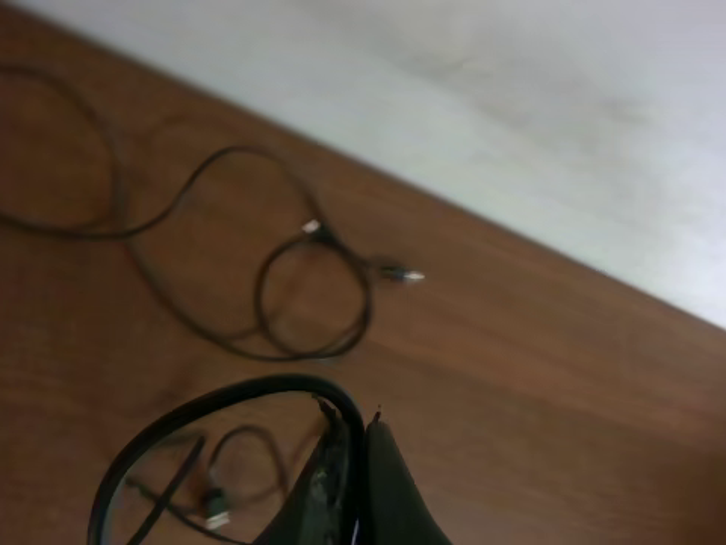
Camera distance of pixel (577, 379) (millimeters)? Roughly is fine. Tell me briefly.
475 millimetres, roughly.
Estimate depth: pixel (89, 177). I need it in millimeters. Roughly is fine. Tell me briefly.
About 339 millimetres from the camera.
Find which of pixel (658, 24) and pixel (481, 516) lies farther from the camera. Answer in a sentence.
It would be pixel (481, 516).
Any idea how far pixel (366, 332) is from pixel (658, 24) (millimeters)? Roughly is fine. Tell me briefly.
About 276 millimetres, straight-line.
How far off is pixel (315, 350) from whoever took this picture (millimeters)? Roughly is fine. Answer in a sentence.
The depth is 376 millimetres.
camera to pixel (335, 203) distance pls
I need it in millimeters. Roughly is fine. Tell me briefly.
414 millimetres from the camera.
